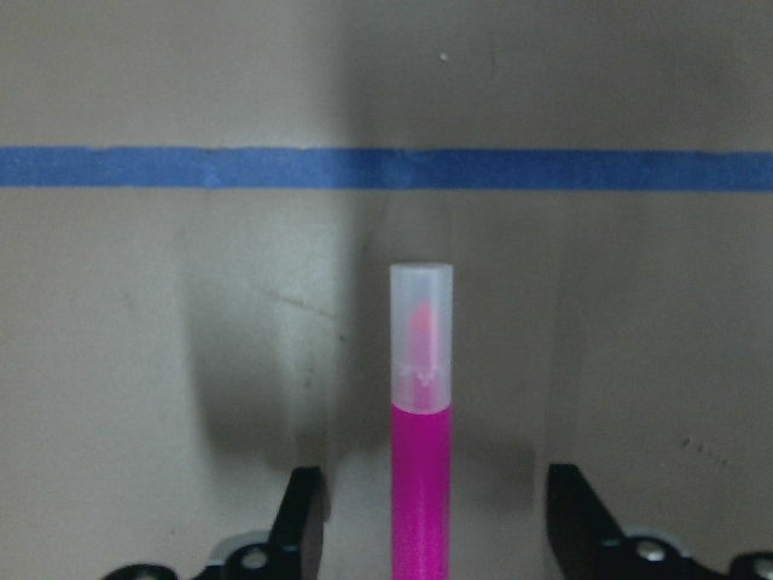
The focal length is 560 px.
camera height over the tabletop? approximately 0.144 m
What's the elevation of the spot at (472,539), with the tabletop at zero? approximately 0.000 m
